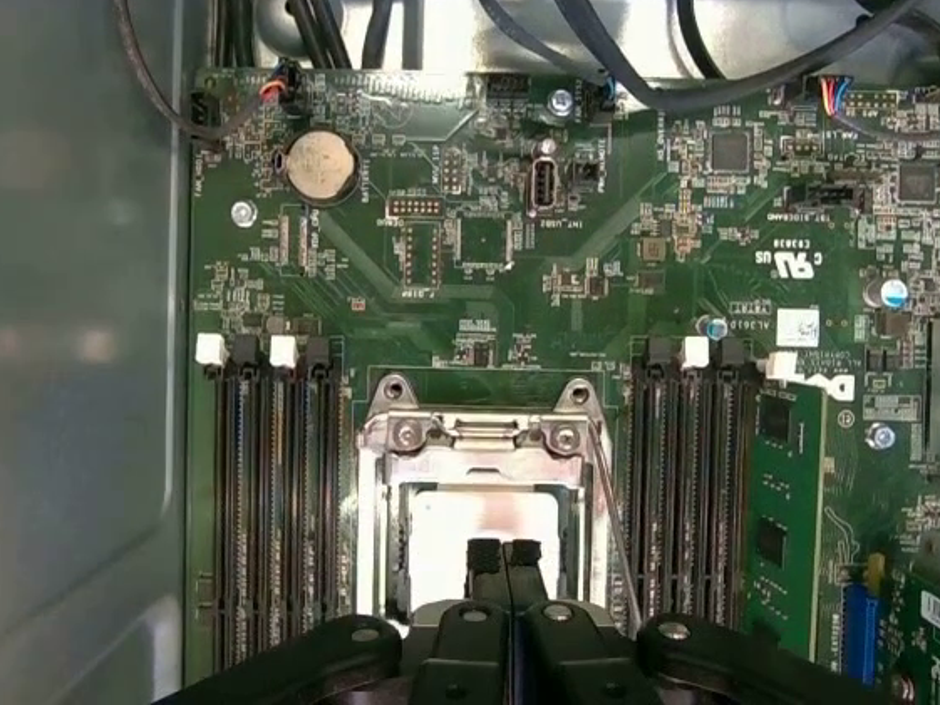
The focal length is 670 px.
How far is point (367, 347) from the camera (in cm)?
20.0
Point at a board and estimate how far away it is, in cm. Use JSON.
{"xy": [753, 220], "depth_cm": 20.1}
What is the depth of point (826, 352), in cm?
20.1
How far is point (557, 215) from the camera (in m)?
0.200
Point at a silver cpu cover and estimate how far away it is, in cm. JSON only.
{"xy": [448, 478], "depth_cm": 19.3}
